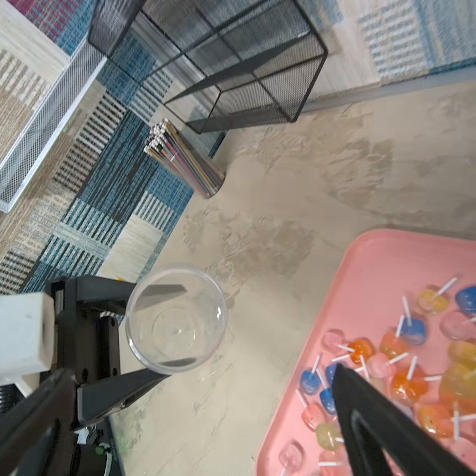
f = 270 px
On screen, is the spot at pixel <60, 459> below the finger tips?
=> Yes
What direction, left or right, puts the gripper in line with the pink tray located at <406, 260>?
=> Right
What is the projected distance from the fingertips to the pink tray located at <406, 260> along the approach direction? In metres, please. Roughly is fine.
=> Around 0.19 m
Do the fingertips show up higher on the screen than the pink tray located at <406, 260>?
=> No
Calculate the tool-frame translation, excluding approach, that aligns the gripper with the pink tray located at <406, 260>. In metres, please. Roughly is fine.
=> 0.22 m right; 0.06 m down
